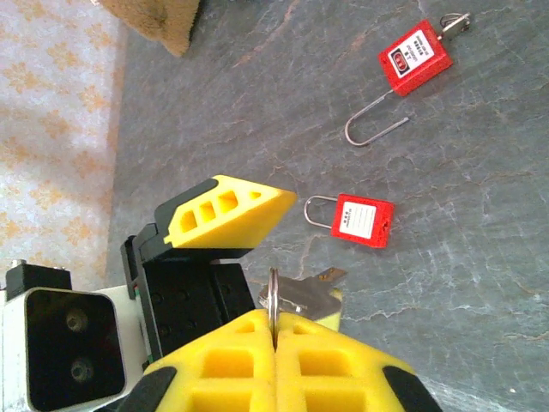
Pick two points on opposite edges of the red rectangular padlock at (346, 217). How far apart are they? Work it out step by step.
Actual size ≈ 3.8 cm
Opposite edges: (343, 238), (351, 195)
Apparent size = √((351 - 343)² + (238 - 195)²) = 44 px
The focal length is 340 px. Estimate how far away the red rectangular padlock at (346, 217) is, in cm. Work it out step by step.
Distance = focal length · actual size / apparent size = 340 · 3.8 / 44 = 29.4 cm
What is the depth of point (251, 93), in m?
0.419
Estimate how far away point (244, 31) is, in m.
0.441
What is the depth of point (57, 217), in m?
0.667
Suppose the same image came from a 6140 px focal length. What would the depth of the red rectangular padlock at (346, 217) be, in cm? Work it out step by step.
Distance = focal length · actual size / apparent size = 6140 · 3.8 / 44 = 530.3 cm
